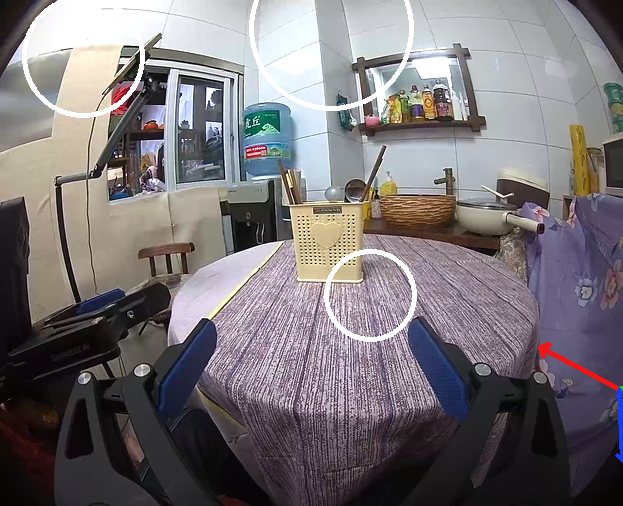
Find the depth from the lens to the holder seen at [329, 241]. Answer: 445 millimeters.
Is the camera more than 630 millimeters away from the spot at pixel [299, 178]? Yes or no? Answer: Yes.
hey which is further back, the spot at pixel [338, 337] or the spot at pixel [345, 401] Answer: The spot at pixel [338, 337].
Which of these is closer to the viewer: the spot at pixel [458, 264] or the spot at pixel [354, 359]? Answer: The spot at pixel [354, 359].
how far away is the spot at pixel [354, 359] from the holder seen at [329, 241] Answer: 245 millimeters.
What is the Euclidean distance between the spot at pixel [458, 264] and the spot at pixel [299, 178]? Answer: 778 millimeters.
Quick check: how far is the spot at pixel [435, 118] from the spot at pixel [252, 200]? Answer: 1051 millimeters.
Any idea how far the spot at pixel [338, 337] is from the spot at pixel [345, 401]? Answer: 107 millimeters.
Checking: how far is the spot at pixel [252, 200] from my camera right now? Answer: 1095 millimeters.
